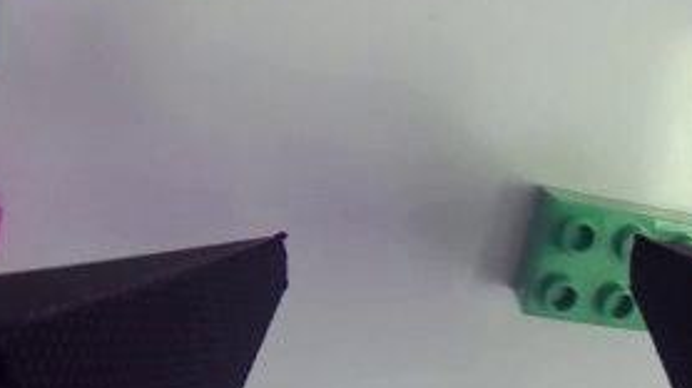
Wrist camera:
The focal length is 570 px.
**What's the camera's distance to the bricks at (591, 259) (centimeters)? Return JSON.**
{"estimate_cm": 13.1}

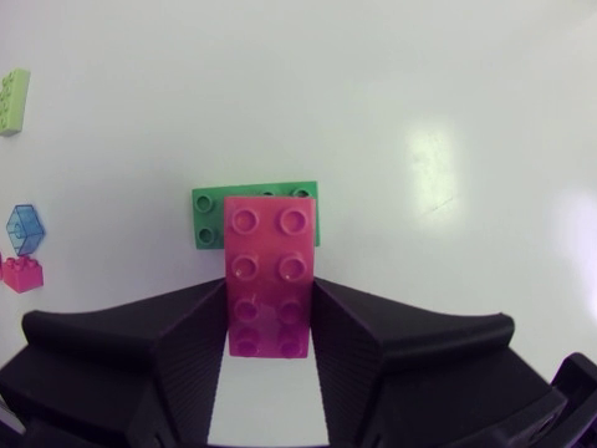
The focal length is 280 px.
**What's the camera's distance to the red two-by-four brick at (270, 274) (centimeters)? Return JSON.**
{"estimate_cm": 9.6}

